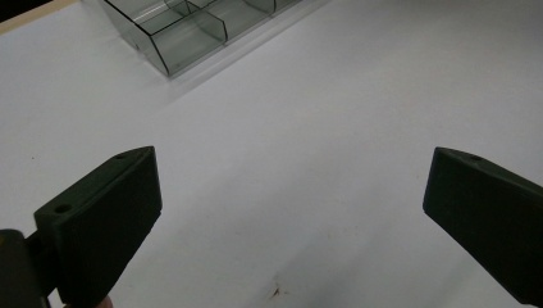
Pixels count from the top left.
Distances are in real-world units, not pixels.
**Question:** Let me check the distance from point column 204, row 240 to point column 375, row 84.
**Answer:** around 16.4 cm

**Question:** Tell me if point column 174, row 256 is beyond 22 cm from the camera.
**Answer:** no

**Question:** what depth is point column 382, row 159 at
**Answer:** around 17.3 cm

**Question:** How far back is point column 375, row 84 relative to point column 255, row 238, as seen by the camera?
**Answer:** around 5.6 cm

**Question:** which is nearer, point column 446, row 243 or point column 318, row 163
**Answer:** point column 446, row 243

